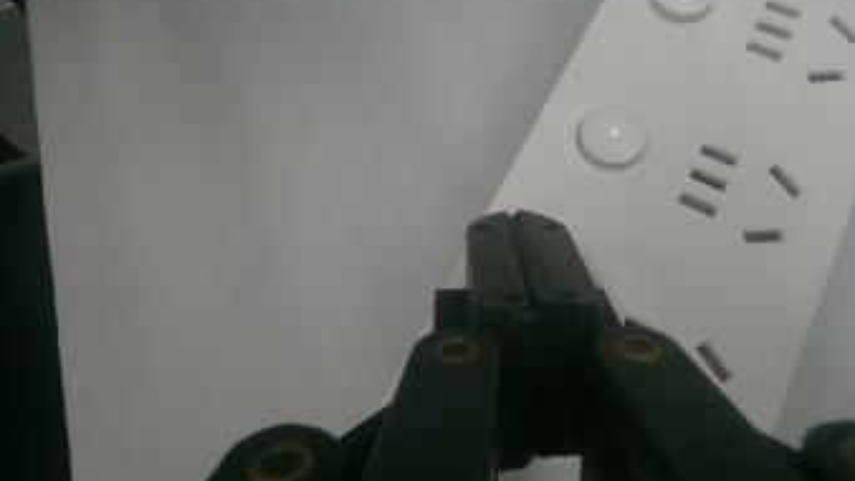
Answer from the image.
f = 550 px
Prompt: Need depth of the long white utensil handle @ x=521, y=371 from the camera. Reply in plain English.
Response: I can't see the long white utensil handle here.

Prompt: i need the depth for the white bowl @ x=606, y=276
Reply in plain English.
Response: I don't see any white bowl in this image.

